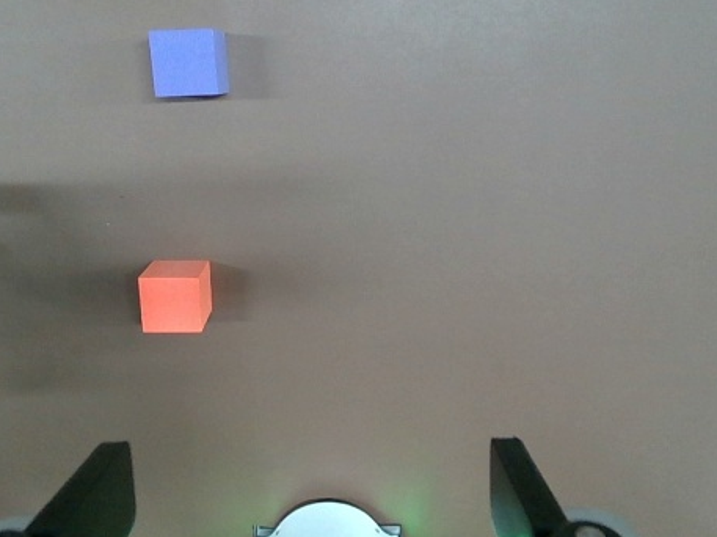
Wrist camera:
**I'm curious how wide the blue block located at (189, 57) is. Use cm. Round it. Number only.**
7

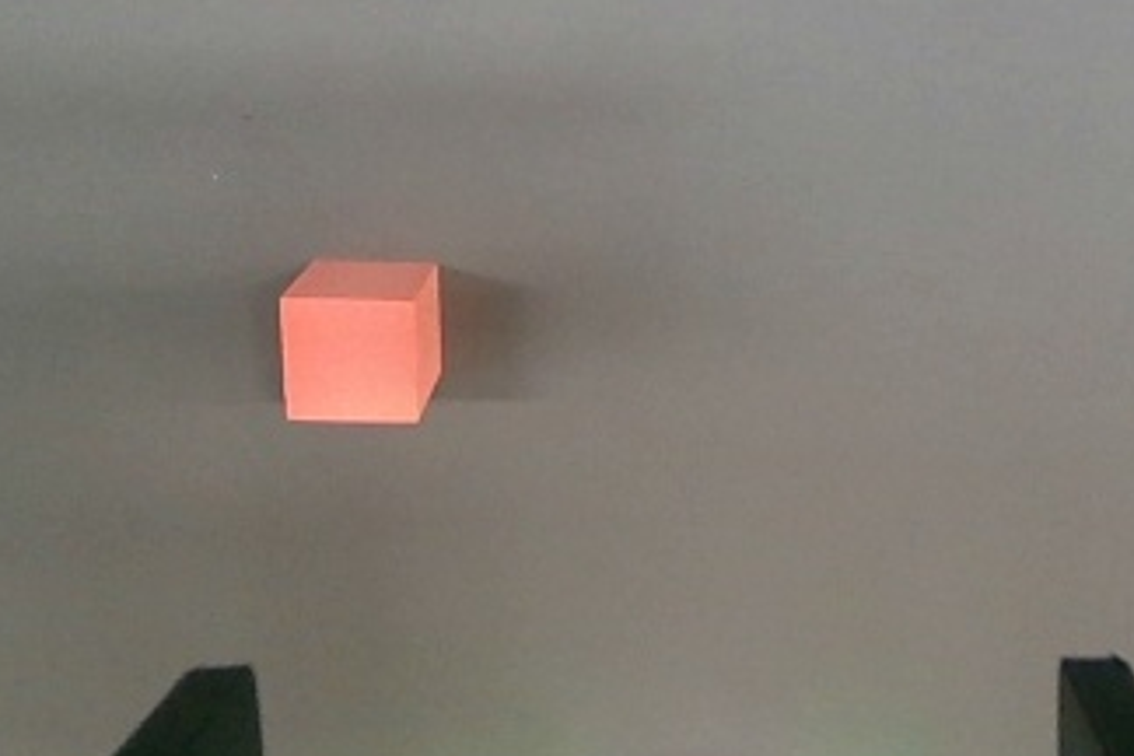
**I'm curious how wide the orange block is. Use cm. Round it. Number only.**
7

